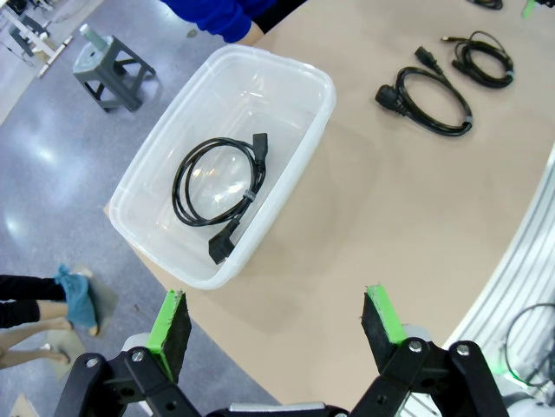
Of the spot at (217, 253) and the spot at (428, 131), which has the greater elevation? The spot at (217, 253)
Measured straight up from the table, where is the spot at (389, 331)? Approximately 346 mm
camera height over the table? Approximately 462 mm
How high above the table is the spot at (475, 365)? Approximately 365 mm
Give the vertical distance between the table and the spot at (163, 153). Approximately 81 mm
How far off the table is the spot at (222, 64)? Approximately 102 mm
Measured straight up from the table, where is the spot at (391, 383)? Approximately 372 mm
